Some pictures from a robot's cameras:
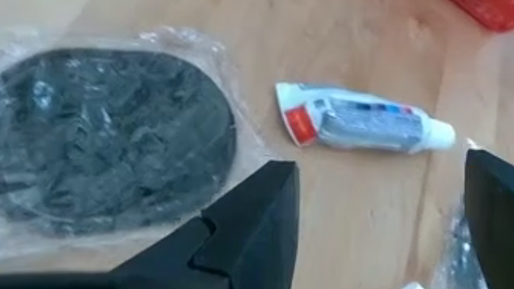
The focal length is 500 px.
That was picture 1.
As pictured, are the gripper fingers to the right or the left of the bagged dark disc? Right.
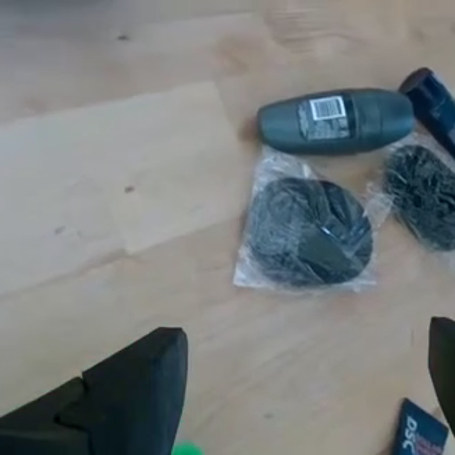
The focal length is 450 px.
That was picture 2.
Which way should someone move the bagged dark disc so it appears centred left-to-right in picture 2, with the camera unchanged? Left.
